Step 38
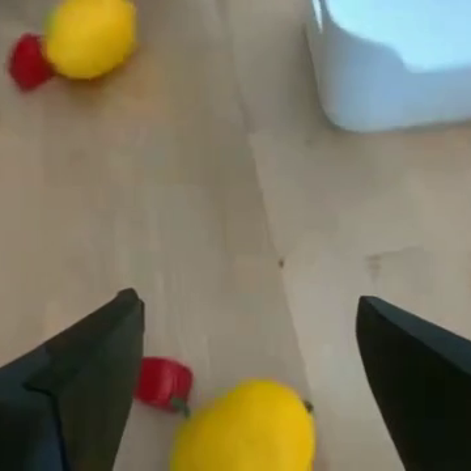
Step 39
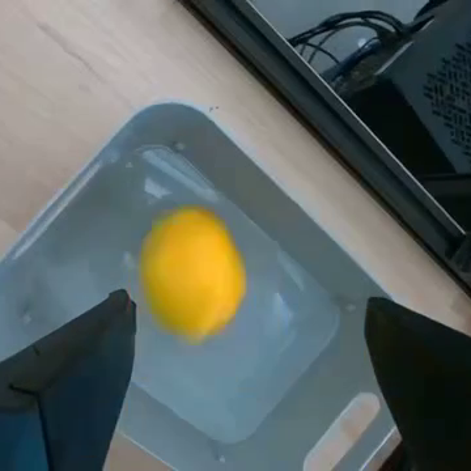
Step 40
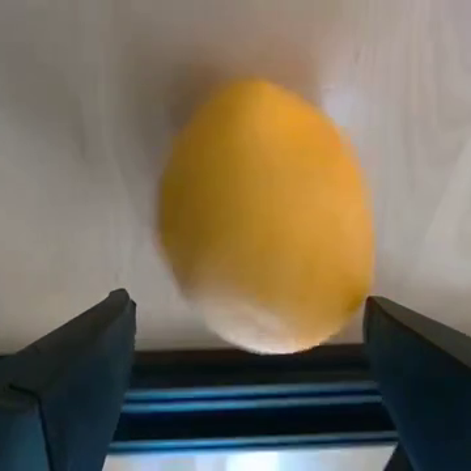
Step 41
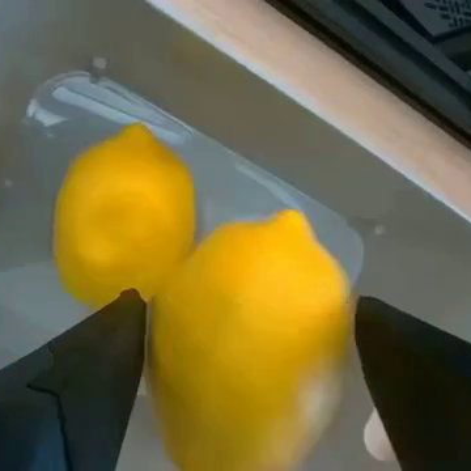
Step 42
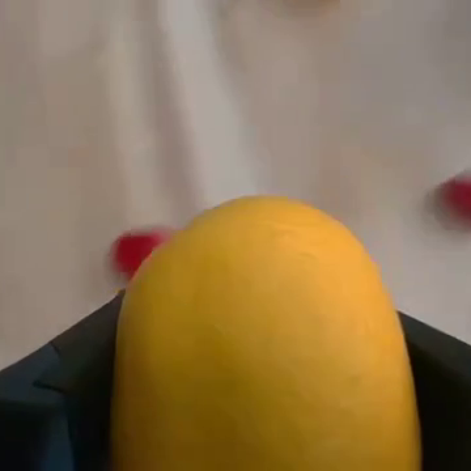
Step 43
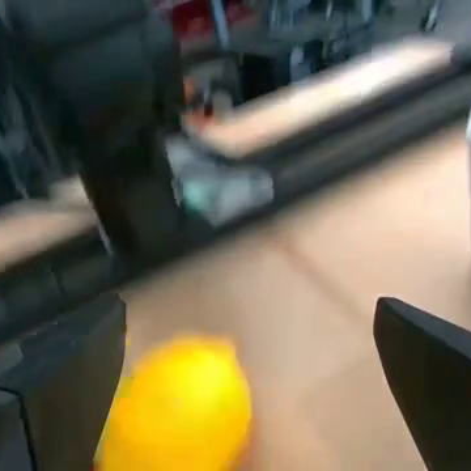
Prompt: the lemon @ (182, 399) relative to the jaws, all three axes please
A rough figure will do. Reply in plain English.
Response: Using the gripper's own axes, the move from the fingertips to the lemon @ (182, 399) is 2 cm to the left, 5 cm down and 2 cm forward.

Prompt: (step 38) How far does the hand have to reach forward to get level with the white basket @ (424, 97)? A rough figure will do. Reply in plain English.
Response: Only counting the approach direction, the white basket @ (424, 97) is forward of the fingertip plane by 15 cm.

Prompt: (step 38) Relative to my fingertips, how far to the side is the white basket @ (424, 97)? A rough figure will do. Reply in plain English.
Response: To be in line with the white basket @ (424, 97), the fingertips should slide 10 cm to the right.

